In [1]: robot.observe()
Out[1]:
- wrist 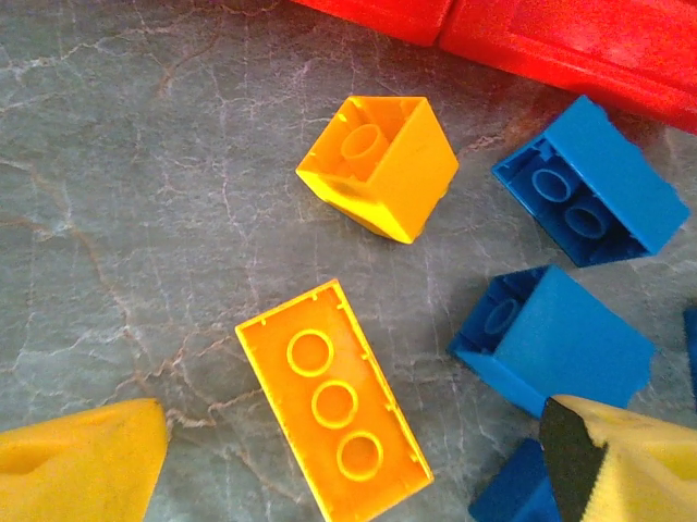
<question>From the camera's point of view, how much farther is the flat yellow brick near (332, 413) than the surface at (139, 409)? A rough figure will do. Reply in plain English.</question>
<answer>The camera's distance to the flat yellow brick near (332, 413) is greater than its distance to the surface at (139, 409) by 0.03 meters.</answer>
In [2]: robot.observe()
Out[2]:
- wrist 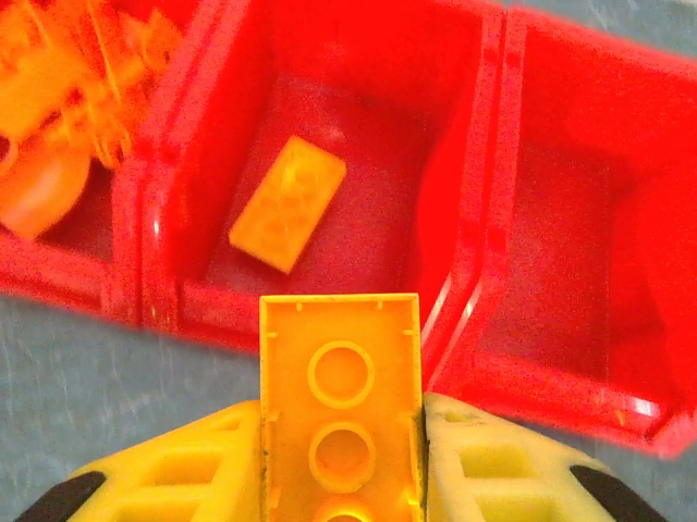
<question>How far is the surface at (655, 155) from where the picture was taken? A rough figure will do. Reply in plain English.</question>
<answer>In camera coordinates, the surface at (655, 155) has a depth of 0.23 meters.</answer>
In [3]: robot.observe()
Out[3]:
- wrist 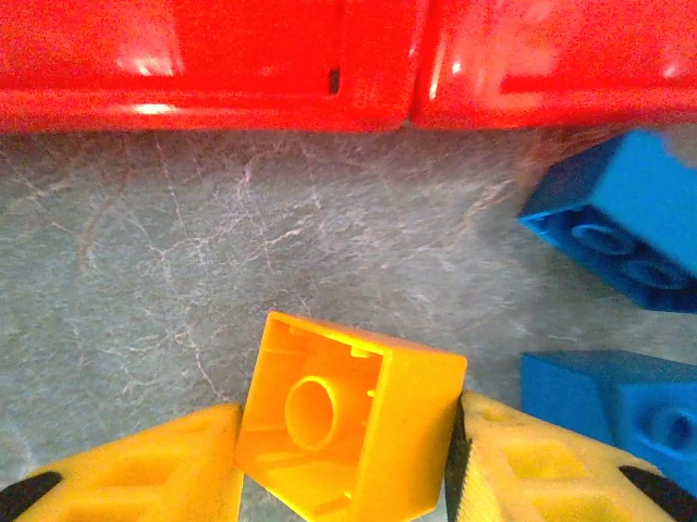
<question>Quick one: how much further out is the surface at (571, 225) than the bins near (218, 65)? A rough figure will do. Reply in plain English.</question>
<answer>Measured from the camera, the surface at (571, 225) sits behind the bins near (218, 65) by 0.04 meters.</answer>
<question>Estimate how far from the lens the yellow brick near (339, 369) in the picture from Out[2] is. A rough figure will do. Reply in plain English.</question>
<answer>The yellow brick near (339, 369) in the picture from Out[2] lies at roughly 0.08 meters from the camera.</answer>
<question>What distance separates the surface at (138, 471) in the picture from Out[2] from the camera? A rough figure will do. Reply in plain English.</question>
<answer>The distance between the lens and the surface at (138, 471) in the picture from Out[2] is 0.06 meters.</answer>
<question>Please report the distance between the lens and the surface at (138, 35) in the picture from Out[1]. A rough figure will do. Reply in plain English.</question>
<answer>The distance from the camera to the surface at (138, 35) in the picture from Out[1] comes out to 0.14 meters.</answer>
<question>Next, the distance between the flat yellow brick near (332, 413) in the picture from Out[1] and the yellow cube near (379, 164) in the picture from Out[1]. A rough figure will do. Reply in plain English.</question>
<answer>The distance from the flat yellow brick near (332, 413) in the picture from Out[1] to the yellow cube near (379, 164) in the picture from Out[1] is 0.07 meters.</answer>
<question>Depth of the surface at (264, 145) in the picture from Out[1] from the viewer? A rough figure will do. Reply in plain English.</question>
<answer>The distance from the camera to the surface at (264, 145) in the picture from Out[1] is 0.14 meters.</answer>
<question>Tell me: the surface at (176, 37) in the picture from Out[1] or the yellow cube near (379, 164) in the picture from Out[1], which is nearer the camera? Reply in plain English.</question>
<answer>Checking the surface at (176, 37) in the picture from Out[1] against the yellow cube near (379, 164) in the picture from Out[1], the one with less depth is the yellow cube near (379, 164) in the picture from Out[1].</answer>
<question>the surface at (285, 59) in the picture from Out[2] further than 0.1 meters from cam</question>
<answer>Yes</answer>
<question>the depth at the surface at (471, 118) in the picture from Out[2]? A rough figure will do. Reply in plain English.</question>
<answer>The surface at (471, 118) in the picture from Out[2] appears at a camera distance of 0.18 meters.</answer>
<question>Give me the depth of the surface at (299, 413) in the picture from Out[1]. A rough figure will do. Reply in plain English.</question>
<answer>Seen from the camera, the surface at (299, 413) in the picture from Out[1] lies at a depth of 0.12 meters.</answer>
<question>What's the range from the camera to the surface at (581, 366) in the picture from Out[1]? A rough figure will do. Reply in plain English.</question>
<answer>Along the camera's viewing axis, the surface at (581, 366) in the picture from Out[1] is 0.11 meters out.</answer>
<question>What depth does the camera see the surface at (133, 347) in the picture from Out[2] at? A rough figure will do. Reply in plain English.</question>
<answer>From the look of it, the surface at (133, 347) in the picture from Out[2] is 0.20 meters from the camera.</answer>
